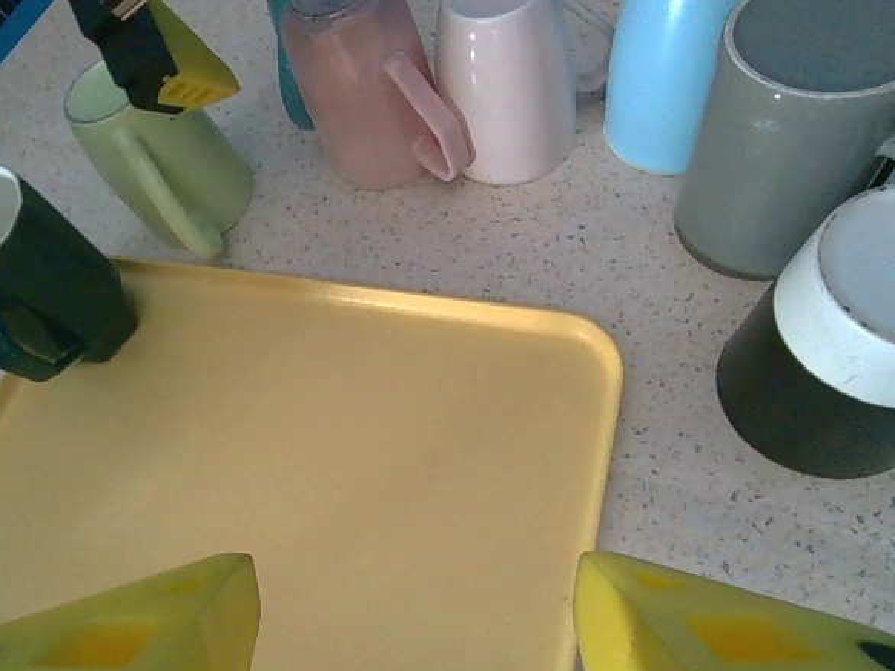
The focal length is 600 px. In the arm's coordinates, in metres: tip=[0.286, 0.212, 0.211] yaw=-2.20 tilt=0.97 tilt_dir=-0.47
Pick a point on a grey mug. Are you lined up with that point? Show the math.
Grey mug: pixel (788, 125)
Going straight down, the gripper lands at: (520, 647)
Offset right in the image: about 0.126 m
Offset up in the image: about 0.171 m
Image right, in the arm's axes = (cos(yaw), sin(yaw)) = (cos(-2.20), sin(-2.20)) = (-0.589, -0.808)
Image up, in the arm's axes = (-sin(yaw), cos(yaw)) = (0.808, -0.589)
Move = offset right * image right + offset up * image up = 0.126 * (-0.589, -0.808) + 0.171 * (0.808, -0.589) = (0.064, -0.203) m
Goal = tip + move = (0.286, 0.212) + (0.064, -0.203) = (0.350, 0.009) m
Distance to move = sqrt(0.064^2 + (-0.203)^2) = 0.213 m
Lined up (within 0.02 m)? 0.213 >= 0.02, so no
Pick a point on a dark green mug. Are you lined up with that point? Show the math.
Dark green mug: pixel (20, 278)
Going straight down, the gripper lands at: (520, 647)
Offset right in the image: about -0.228 m
Offset up in the image: about 0.168 m
Image right, in the arm's axes = (cos(yaw), sin(yaw)) = (cos(-2.20), sin(-2.20)) = (-0.589, -0.808)
Image up, in the arm's axes = (-sin(yaw), cos(yaw)) = (0.808, -0.589)
Move = offset right * image right + offset up * image up = -0.228 * (-0.589, -0.808) + 0.168 * (0.808, -0.589) = (0.270, 0.085) m
Goal = tip + move = (0.286, 0.212) + (0.270, 0.085) = (0.556, 0.297) m
Distance to move = sqrt(0.270^2 + 0.085^2) = 0.283 m
Lined up (within 0.02 m)? 0.283 >= 0.02, so no
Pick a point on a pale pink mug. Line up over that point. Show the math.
Pale pink mug: pixel (504, 79)
Going straight down, the gripper lands at: (520, 647)
Offset right in the image: about 0.023 m (measured parallel to the ground, though from here the point appears left of the landing spot)
Offset up in the image: about 0.259 m
Image right, in the arm's axes = (cos(yaw), sin(yaw)) = (cos(-2.20), sin(-2.20)) = (-0.589, -0.808)
Image up, in the arm's axes = (-sin(yaw), cos(yaw)) = (0.808, -0.589)
Move = offset right * image right + offset up * image up = 0.023 * (-0.589, -0.808) + 0.259 * (0.808, -0.589) = (0.196, -0.171) m
Goal = tip + move = (0.286, 0.212) + (0.196, -0.171) = (0.482, 0.041) m
Distance to move = sqrt(0.196^2 + (-0.171)^2) = 0.260 m
Lined up before the move (within 0.02 m)? 0.260 >= 0.02, so no
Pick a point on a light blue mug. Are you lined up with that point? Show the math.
Light blue mug: pixel (665, 71)
Going straight down, the gripper lands at: (520, 647)
Offset right in the image: about 0.101 m
Offset up in the image: about 0.250 m
Image right, in the arm's axes = (cos(yaw), sin(yaw)) = (cos(-2.20), sin(-2.20)) = (-0.589, -0.808)
Image up, in the arm's axes = (-sin(yaw), cos(yaw)) = (0.808, -0.589)
Move = offset right * image right + offset up * image up = 0.101 * (-0.589, -0.808) + 0.250 * (0.808, -0.589) = (0.143, -0.229) m
Goal = tip + move = (0.286, 0.212) + (0.143, -0.229) = (0.429, -0.017) m
Distance to move = sqrt(0.143^2 + (-0.229)^2) = 0.270 m
Lined up (within 0.02 m)? 0.270 >= 0.02, so no
